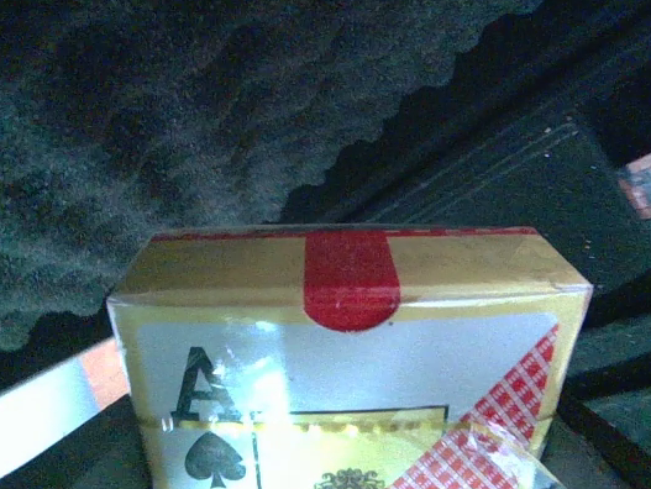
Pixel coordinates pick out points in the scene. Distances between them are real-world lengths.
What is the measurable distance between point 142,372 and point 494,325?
49 mm

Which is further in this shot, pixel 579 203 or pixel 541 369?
pixel 579 203

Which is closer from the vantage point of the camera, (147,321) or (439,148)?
(147,321)

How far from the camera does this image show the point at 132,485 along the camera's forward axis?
8.2 centimetres

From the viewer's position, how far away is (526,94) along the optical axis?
0.487ft

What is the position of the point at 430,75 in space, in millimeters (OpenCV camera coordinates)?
(33, -53, 148)

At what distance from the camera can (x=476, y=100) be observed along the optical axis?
0.513ft

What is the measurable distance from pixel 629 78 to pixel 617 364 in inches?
3.94

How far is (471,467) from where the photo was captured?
0.075 meters

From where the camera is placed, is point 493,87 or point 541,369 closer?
point 541,369

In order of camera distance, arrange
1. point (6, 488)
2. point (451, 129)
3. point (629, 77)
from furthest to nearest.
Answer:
1. point (451, 129)
2. point (629, 77)
3. point (6, 488)

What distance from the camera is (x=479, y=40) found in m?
0.145

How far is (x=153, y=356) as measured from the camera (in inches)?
2.61

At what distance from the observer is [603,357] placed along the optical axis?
174 millimetres

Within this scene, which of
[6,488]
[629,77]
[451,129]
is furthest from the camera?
[451,129]

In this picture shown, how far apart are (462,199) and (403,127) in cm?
3.9

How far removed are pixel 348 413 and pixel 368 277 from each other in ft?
0.068

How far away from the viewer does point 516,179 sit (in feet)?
0.580

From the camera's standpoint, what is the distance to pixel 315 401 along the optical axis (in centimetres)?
7.1

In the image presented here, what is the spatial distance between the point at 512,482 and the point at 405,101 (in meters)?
0.126

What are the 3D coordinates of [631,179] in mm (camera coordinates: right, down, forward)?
(88, -19, 135)

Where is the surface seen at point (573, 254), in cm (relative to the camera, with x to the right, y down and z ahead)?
(9.0, 0.4, 17.3)
